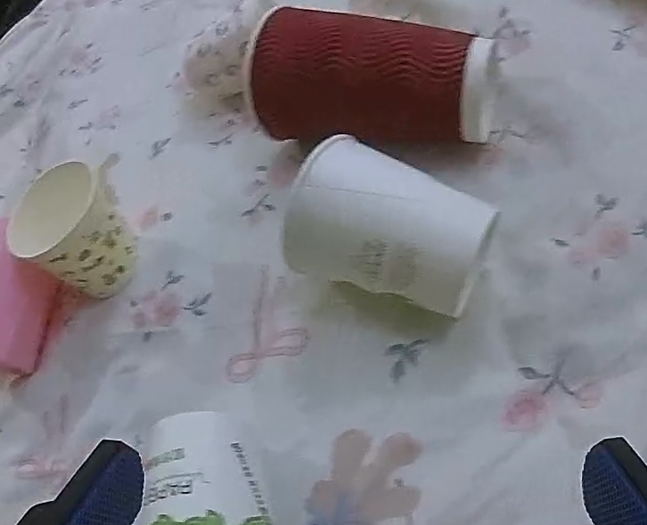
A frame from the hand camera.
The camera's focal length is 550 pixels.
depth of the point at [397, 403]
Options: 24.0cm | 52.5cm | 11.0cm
24.0cm
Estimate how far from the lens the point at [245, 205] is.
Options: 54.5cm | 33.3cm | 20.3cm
33.3cm
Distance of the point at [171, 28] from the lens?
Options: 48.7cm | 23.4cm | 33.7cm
48.7cm
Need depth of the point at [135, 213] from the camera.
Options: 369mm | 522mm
369mm
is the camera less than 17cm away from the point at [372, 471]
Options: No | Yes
No
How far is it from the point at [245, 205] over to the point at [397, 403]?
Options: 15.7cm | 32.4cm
15.7cm
